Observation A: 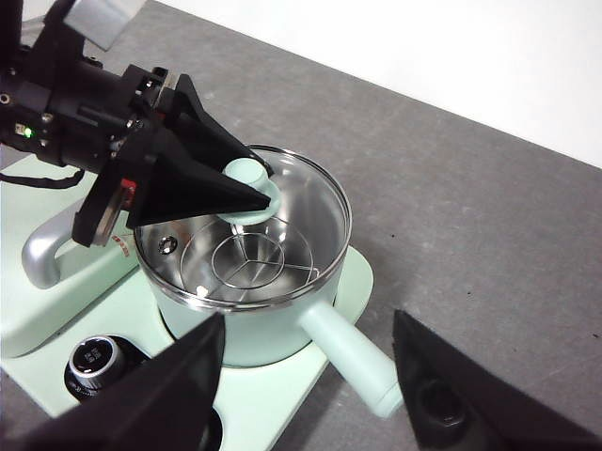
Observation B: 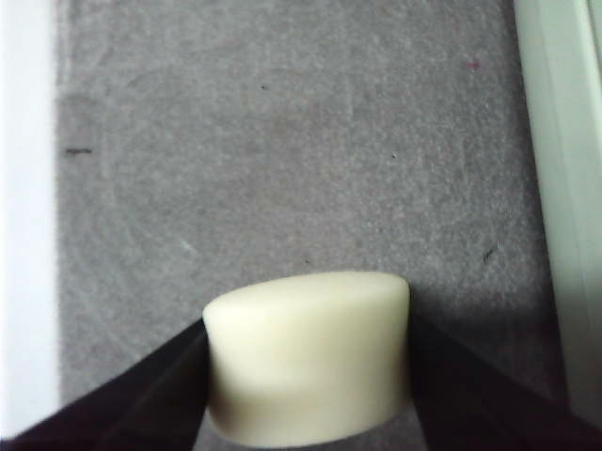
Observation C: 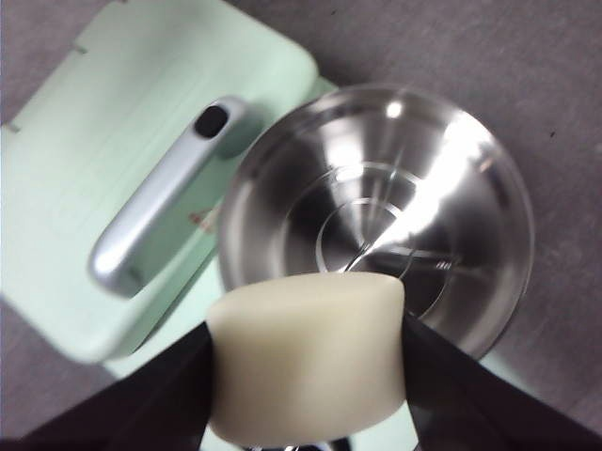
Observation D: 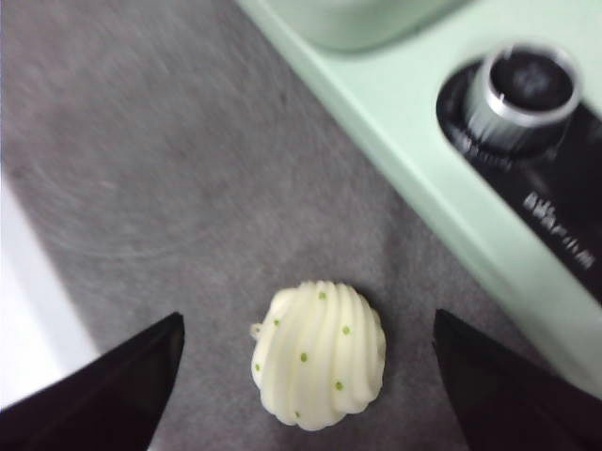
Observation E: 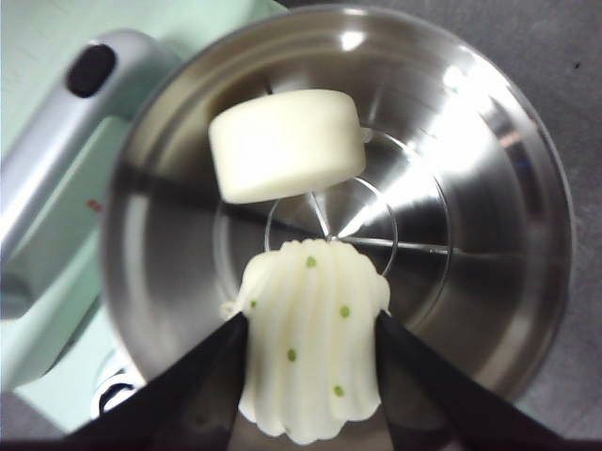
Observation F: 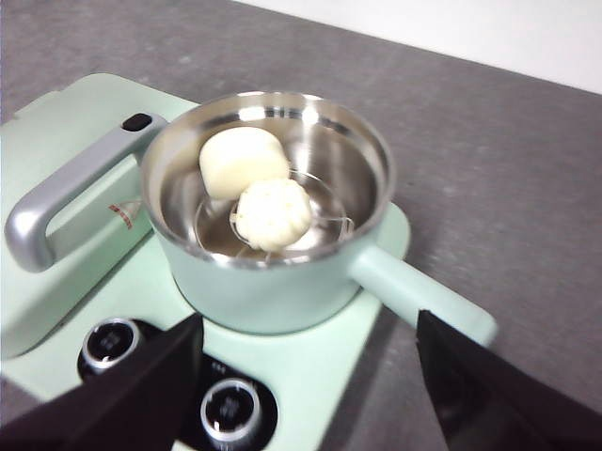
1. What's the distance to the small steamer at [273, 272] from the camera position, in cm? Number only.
22.7
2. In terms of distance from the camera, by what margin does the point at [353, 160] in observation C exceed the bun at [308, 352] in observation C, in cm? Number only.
16.5
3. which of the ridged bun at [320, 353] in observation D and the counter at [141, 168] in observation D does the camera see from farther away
counter
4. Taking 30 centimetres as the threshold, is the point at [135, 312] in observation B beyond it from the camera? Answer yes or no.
No
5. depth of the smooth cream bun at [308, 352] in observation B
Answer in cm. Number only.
9.2
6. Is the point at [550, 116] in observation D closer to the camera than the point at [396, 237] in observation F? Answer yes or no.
Yes
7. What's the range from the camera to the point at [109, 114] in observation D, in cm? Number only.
23.1
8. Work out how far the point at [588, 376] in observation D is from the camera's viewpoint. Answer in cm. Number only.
13.1
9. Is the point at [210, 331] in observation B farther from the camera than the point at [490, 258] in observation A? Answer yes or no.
No
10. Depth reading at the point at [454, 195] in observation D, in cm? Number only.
14.8
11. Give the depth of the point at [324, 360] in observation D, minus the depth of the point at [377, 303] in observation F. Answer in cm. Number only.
-14.5
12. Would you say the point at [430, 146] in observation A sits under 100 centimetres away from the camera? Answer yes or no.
Yes
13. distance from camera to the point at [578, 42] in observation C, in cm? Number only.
37.6
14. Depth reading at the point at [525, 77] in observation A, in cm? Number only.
60.0
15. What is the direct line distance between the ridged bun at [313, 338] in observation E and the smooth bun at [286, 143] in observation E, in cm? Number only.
7.7
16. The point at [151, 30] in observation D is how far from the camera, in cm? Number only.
24.7
